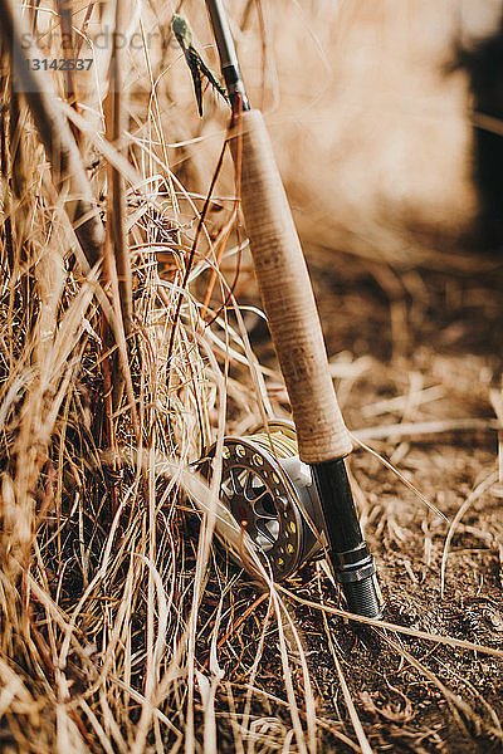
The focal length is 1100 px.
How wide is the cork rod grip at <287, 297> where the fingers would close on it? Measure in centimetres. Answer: 2.5 centimetres
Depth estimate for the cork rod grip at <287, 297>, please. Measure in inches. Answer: 21.0 inches
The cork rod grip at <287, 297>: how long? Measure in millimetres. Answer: 174 millimetres
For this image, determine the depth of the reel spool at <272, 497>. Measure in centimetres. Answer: 56.7 centimetres
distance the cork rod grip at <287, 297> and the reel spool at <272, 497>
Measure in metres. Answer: 0.106 metres
